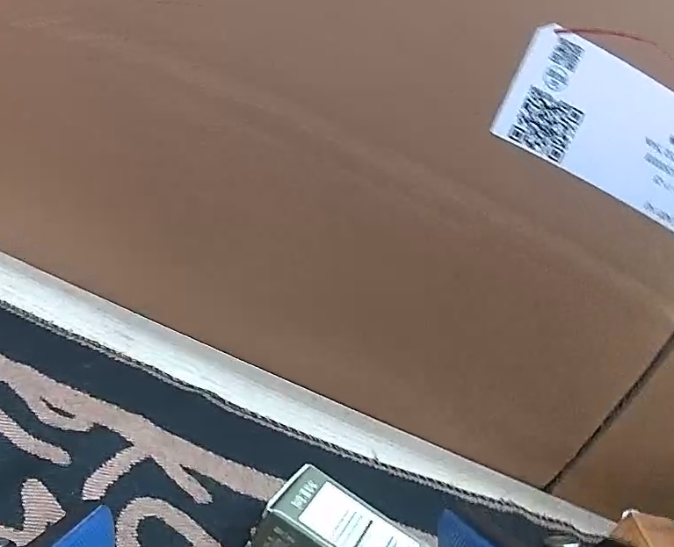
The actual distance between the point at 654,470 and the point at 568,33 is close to 17.8 centimetres.
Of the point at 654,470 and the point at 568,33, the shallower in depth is the point at 568,33.
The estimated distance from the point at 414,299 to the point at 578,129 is 7.7 centimetres.
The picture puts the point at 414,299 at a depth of 21.2 centimetres.
